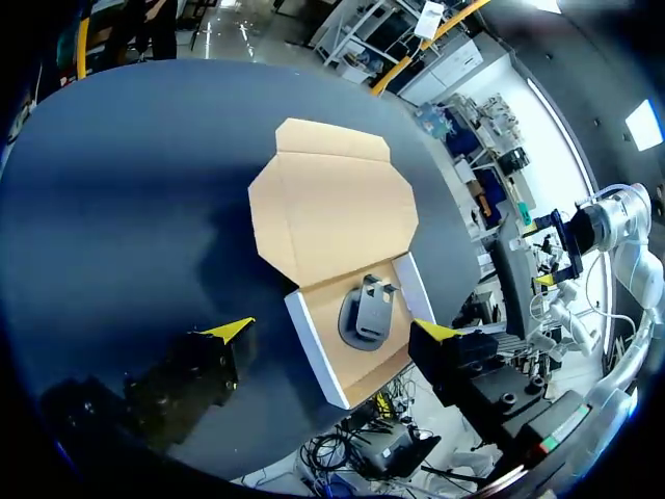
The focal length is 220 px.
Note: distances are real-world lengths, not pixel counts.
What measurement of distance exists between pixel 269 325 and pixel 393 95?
4109 millimetres

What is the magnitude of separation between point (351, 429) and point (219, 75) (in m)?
1.37

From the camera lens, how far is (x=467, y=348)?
63mm

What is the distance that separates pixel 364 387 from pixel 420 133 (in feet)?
11.88

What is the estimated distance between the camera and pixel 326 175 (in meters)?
0.23

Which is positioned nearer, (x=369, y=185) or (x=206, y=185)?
(x=206, y=185)

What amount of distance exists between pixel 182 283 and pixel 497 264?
137.8 centimetres

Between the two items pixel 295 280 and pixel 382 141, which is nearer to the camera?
pixel 295 280

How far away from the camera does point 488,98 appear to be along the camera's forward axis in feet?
9.91

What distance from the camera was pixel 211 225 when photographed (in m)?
0.21

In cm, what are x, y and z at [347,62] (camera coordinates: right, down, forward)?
(17.5, -238.7, 216.3)

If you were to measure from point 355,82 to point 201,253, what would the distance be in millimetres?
3187

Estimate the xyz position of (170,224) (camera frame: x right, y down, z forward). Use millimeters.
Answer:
(-174, -21, 187)

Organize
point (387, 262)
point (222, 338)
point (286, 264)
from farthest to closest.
point (387, 262) > point (286, 264) > point (222, 338)

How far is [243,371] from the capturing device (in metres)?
0.18

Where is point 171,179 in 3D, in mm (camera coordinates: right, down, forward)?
(-192, -77, 200)

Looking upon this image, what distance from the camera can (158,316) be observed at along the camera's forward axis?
0.15m

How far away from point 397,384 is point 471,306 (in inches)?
42.84

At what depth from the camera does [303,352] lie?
0.730 feet

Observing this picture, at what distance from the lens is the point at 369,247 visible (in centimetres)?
26.6

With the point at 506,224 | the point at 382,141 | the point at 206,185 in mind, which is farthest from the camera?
the point at 506,224

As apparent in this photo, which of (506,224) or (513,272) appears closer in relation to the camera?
(513,272)

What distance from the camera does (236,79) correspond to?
1.006ft
